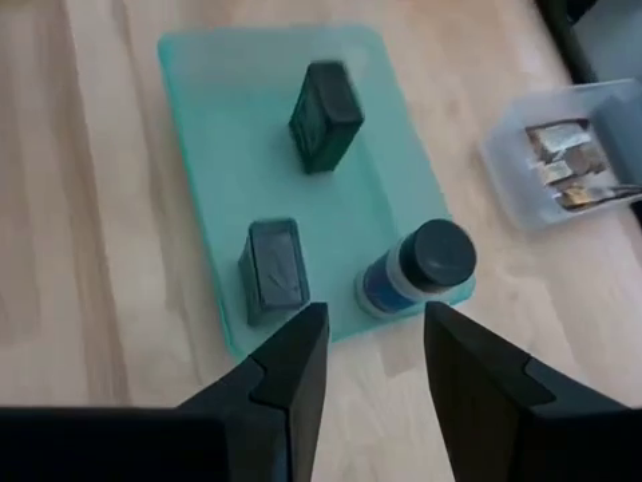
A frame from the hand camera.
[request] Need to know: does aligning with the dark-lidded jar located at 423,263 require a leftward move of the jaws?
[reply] No.
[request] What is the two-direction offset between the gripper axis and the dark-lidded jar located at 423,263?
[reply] Right by 1.7 inches / down by 1.9 inches.
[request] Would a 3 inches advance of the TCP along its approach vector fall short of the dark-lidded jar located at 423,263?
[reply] Yes.
